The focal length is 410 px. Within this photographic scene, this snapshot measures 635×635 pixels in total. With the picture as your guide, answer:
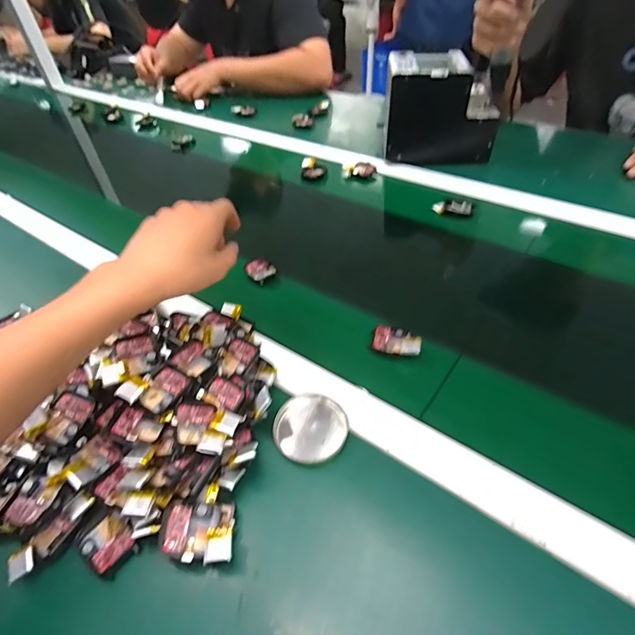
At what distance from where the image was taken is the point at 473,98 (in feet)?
2.25

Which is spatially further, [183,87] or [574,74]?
[183,87]

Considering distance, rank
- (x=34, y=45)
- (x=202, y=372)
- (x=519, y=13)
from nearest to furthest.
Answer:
(x=202, y=372) < (x=519, y=13) < (x=34, y=45)

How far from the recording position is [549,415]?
2.019 feet

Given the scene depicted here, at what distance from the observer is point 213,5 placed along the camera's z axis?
1152 mm

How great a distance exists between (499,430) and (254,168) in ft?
3.58

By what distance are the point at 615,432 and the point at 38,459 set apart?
0.66 metres

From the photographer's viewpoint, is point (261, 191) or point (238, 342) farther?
point (261, 191)

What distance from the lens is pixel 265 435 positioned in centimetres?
36.5

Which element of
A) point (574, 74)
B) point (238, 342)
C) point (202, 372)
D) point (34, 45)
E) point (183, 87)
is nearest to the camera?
point (202, 372)

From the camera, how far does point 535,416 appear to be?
0.62 metres

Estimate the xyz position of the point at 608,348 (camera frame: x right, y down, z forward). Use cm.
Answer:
(42.2, 4.6, 59.2)

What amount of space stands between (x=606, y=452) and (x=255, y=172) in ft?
3.96

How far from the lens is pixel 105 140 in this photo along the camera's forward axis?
1238 mm

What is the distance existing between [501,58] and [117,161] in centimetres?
111.6

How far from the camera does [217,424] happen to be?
331mm

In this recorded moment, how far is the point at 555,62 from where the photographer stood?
0.80 metres

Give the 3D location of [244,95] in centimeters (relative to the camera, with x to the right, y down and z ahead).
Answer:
(-19.6, -59.2, 108.7)

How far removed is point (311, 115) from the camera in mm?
899

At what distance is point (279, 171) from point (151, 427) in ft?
3.84

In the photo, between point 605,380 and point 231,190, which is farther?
point 231,190

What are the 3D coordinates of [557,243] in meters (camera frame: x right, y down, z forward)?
(0.552, -0.170, 0.938)

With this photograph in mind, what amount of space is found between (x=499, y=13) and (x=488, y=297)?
0.55m
